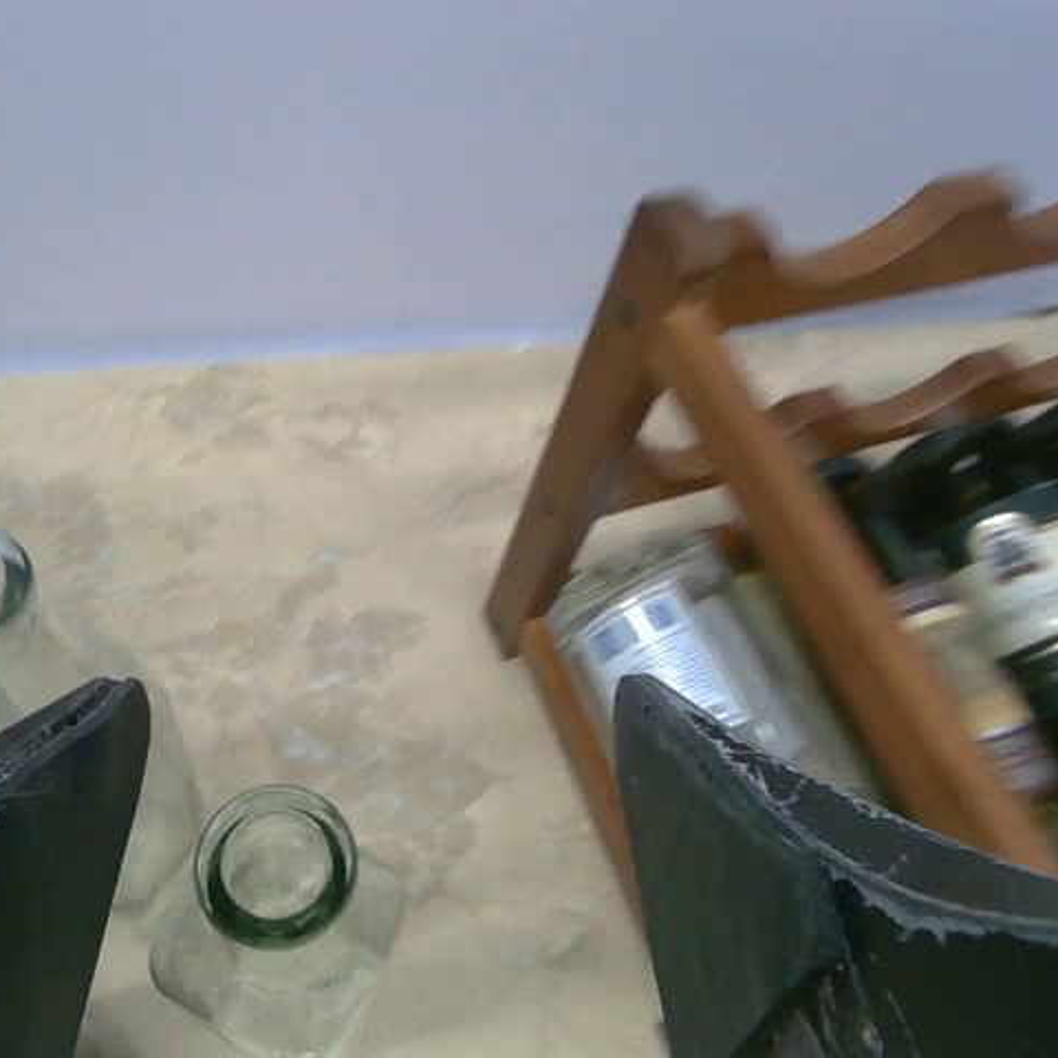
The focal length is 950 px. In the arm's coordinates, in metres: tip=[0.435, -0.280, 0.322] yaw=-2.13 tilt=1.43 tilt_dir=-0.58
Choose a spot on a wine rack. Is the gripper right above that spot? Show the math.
Wine rack: pixel (706, 281)
Going straight down, the gripper lands at: (312, 1002)
Error right in the image ≈ 0.092 m
Error up in the image ≈ 0.146 m
Image right, in the arm's axes = (cos(yaw), sin(yaw)) = (cos(-2.13), sin(-2.13)) = (-0.531, -0.848)
Image up, in the arm's axes = (-sin(yaw), cos(yaw)) = (0.848, -0.531)
Move = error right × image right + error up × image up = 0.092 × (-0.531, -0.848) + 0.146 × (0.848, -0.531) = (0.075, -0.156) m
Target = tip + move = (0.435, -0.280) + (0.075, -0.156) = (0.510, -0.436) m
Length of the move = √(0.075² + (-0.156)²) = 0.173 m
Lined up (within 0.02 m)? 0.173 ≥ 0.02, so no
